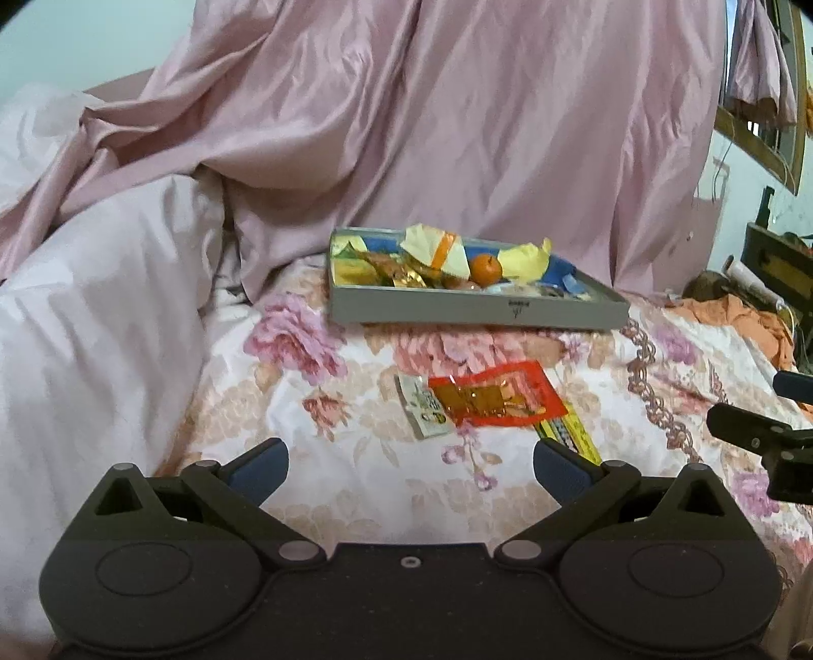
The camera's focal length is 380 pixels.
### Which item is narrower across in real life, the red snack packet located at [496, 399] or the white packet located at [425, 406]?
white packet

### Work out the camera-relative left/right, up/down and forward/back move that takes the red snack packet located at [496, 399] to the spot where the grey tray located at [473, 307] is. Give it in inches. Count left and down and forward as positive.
1.0, -3.5, -0.5

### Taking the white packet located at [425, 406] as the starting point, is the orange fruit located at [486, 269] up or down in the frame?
up

